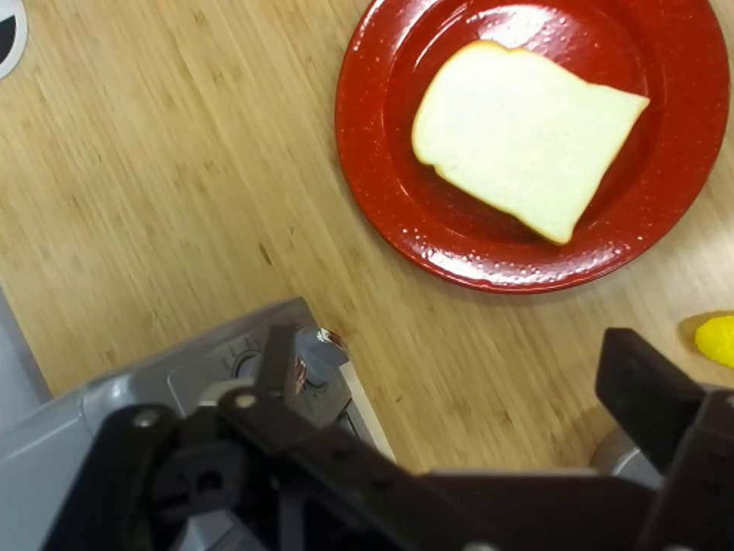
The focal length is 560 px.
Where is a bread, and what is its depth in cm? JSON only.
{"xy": [521, 128], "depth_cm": 38.4}
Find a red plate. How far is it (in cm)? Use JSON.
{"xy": [641, 47], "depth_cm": 38.3}
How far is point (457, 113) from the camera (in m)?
0.39
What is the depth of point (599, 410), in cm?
41.8
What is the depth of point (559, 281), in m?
0.40
